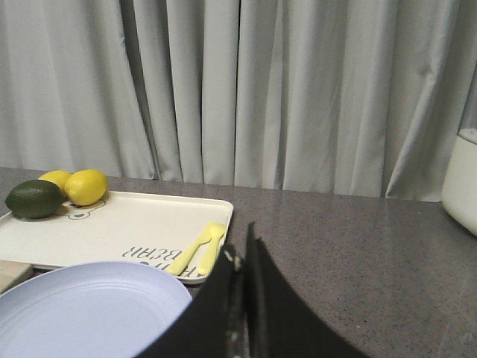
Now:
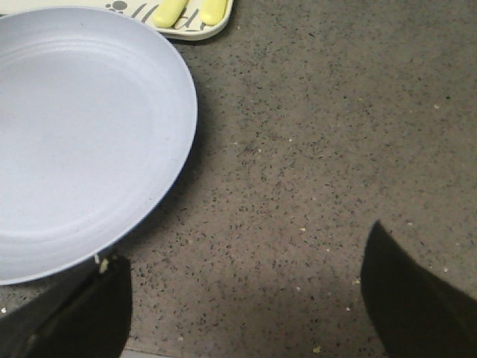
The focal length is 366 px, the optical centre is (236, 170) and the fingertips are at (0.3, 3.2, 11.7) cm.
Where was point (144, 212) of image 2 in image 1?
out of view
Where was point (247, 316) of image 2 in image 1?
out of view
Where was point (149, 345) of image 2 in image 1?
out of view
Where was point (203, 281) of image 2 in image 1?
out of view
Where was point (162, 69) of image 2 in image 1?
[171, 298]
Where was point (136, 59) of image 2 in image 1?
[153, 293]
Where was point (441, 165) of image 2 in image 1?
out of view
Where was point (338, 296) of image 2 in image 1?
out of view
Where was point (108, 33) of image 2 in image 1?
[137, 277]
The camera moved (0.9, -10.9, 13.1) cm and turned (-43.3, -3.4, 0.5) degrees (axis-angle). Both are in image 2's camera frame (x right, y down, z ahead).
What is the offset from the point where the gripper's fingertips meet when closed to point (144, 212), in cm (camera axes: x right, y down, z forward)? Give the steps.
In image 1: out of view, so can't triangulate
Depth by eye ≈ 22.2 cm
Right of the camera = (x − centre x) × depth ÷ focal length = (144 − 236) × 22.2 ÷ 366 = -5.6 cm
Down from the camera = (y − centre y) × depth ÷ focal length = (212 − 170) × 22.2 ÷ 366 = 2.5 cm
Offset = (right, down, depth) − fingertips = (-5.6, 2.5, 22.2) − (0.3, 3.2, 11.7) = (-5.9, -0.7, 10.5) cm
Would closing now pinch that exact spot? no
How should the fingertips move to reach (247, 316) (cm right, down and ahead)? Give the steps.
In image 1: out of view, so can't triangulate
Depth by eye ≈ 22.1 cm
Right of the camera = (x − centre x) × depth ÷ focal length = (247 − 236) × 22.1 ÷ 366 = 0.7 cm
Down from the camera = (y − centre y) × depth ÷ focal length = (316 − 170) × 22.1 ÷ 366 = 8.8 cm
Offset = (right, down, depth) − fingertips = (0.7, 8.8, 22.1) − (0.3, 3.2, 11.7) = (0.4, 5.6, 10.4) cm
Would closing now pinch that exact spot? no
